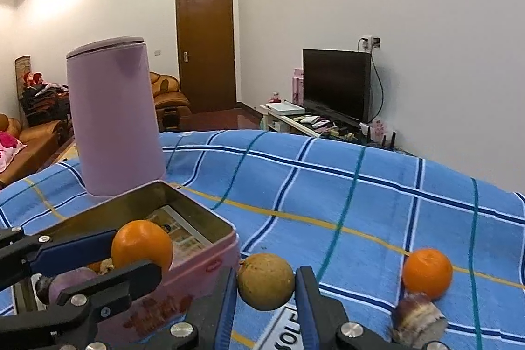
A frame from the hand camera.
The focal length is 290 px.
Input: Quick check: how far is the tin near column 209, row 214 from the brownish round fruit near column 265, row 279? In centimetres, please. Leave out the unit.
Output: 16.1
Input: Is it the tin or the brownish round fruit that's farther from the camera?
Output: tin
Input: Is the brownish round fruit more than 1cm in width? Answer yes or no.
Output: yes
